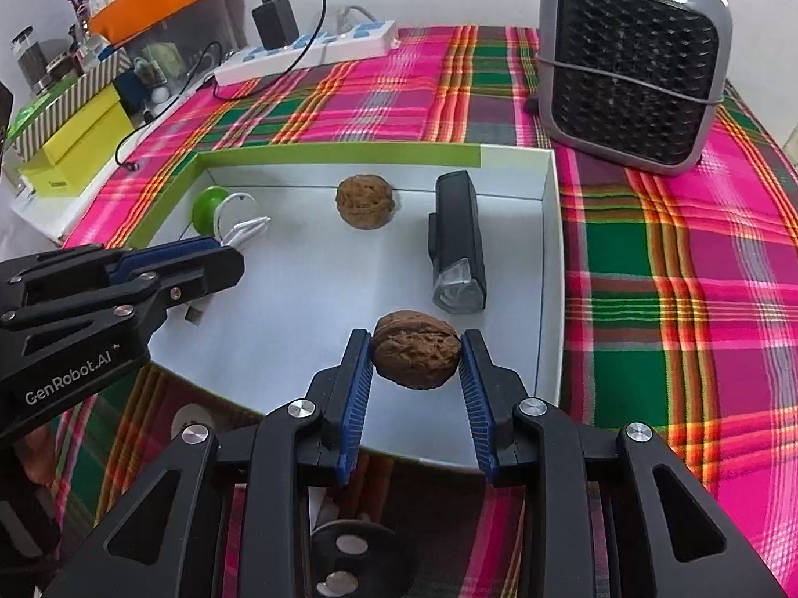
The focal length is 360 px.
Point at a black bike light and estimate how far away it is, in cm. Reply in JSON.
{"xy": [454, 239], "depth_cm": 14.7}
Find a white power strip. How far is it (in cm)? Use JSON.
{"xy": [367, 40], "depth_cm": 34.6}
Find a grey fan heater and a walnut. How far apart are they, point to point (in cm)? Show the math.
Grey fan heater: at (635, 37), depth ~ 13.4 cm
Walnut: at (415, 349), depth ~ 10.4 cm
Offset in the image plane ~ 18.1 cm
Depth offset = 13.4 - 10.4 = 3.0 cm
Distance = sqrt(offset in the image plane**2 + depth offset**2) = sqrt(18.1**2 + 3.0**2) = 18.3 cm
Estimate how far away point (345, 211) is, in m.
0.182
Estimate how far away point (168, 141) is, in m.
0.331
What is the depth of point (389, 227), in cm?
19.1
